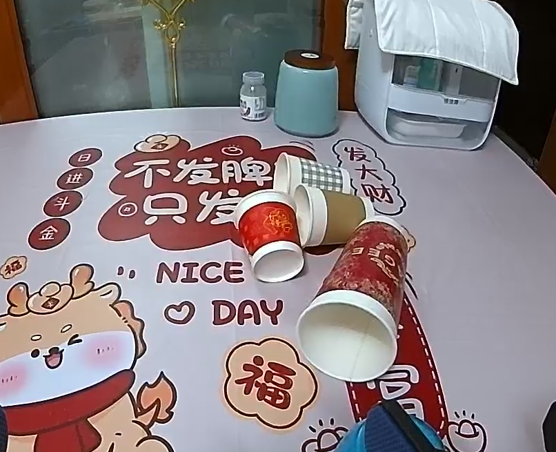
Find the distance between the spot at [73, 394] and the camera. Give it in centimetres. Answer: Depth: 31.6cm.
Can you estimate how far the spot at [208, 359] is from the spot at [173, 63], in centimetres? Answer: About 67.6cm, straight-line.
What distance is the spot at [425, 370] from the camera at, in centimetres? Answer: 38.1cm, roughly.
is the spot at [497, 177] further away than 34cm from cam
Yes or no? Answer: yes
